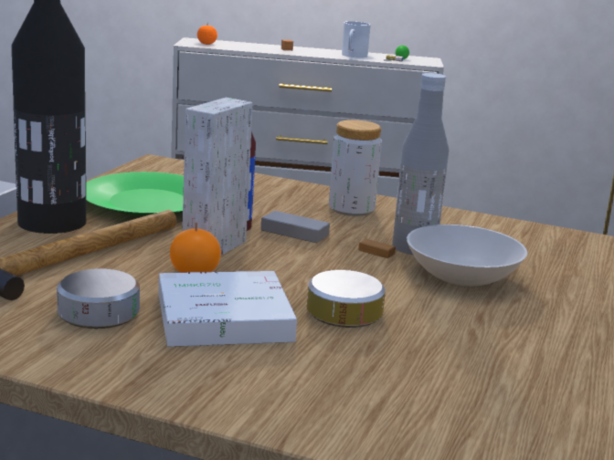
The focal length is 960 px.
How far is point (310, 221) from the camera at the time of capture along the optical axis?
1286 millimetres

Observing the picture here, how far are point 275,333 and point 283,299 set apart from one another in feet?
0.174

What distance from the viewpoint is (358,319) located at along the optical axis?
101.9 cm

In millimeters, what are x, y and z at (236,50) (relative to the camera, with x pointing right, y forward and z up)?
(-206, 2779, 522)

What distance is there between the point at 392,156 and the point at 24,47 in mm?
1790

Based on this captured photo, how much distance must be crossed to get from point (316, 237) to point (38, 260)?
0.358 m

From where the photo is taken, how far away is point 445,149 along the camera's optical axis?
121.0 centimetres

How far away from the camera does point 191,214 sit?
116.4 cm

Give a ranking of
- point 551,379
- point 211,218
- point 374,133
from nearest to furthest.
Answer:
1. point 551,379
2. point 211,218
3. point 374,133

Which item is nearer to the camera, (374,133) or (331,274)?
(331,274)

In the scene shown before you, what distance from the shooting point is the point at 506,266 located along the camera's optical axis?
1.117 meters

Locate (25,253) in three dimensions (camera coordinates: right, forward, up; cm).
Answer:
(-32.2, 109.4, -2.7)

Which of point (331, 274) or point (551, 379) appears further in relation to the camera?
point (331, 274)

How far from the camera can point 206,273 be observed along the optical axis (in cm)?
107.1

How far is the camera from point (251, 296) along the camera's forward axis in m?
1.020

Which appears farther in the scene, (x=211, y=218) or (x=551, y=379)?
(x=211, y=218)

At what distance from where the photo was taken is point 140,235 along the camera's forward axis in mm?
1223

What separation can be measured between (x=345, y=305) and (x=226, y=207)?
246 millimetres

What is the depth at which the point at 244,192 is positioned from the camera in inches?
47.83

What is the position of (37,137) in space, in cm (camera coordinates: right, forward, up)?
(-33.3, 118.6, 11.5)

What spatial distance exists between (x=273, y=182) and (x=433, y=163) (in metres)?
0.368

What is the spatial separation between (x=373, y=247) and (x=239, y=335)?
0.318 meters

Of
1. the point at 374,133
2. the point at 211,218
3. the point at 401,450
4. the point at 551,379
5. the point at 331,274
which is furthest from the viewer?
the point at 374,133
